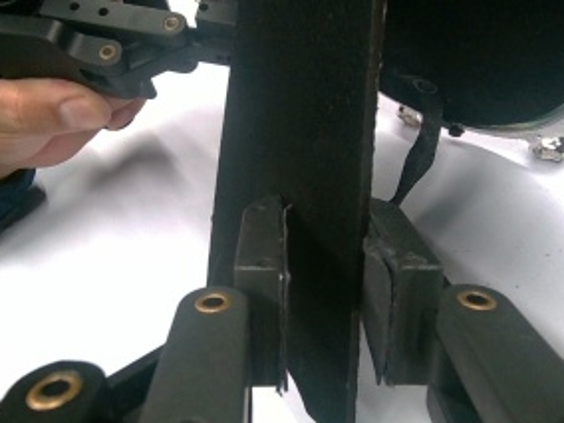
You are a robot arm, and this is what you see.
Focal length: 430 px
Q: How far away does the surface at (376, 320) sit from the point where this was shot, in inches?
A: Somewhere near 3.0 inches.
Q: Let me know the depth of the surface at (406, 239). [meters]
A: Looks like 0.075 meters.
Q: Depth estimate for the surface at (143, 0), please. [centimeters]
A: Somewhere near 18.8 centimeters.
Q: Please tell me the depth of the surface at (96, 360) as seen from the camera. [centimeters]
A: It's roughly 18.4 centimeters from the lens.
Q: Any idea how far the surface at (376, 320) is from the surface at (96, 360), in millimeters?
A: It's about 151 millimeters.
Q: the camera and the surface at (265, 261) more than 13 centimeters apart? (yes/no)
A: No
